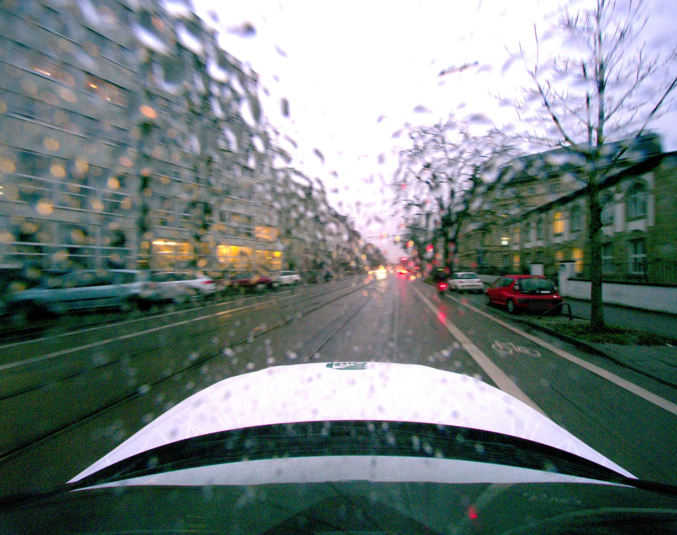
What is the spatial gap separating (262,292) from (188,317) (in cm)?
856

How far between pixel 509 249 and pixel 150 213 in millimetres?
40849

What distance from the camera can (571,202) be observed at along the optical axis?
73.1 ft

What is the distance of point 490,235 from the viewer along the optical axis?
144 ft

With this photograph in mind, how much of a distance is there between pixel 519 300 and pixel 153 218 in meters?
26.4

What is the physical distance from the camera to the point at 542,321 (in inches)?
285

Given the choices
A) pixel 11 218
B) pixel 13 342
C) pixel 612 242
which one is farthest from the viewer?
pixel 612 242

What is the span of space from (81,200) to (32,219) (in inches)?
216

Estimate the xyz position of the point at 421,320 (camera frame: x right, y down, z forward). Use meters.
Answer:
(2.39, 1.62, 7.70)

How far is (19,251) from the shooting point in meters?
13.8

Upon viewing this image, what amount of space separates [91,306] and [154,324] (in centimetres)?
405

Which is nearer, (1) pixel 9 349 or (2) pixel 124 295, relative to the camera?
(1) pixel 9 349

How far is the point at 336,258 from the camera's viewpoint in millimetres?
69587

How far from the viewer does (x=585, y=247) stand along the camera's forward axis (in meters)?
20.5

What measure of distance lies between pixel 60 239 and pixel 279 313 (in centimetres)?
2040

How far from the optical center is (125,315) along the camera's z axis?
27.0 ft

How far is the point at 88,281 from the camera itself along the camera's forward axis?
28.6 feet

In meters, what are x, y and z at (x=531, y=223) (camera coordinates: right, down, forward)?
(21.58, -4.76, 28.96)

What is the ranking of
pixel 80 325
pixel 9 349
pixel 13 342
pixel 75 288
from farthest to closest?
pixel 75 288 → pixel 80 325 → pixel 13 342 → pixel 9 349

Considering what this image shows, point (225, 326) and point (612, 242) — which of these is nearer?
point (225, 326)

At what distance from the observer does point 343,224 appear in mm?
79551

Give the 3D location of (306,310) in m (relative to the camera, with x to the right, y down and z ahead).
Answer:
(-1.34, 1.59, 9.16)

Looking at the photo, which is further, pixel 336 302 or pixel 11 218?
pixel 11 218
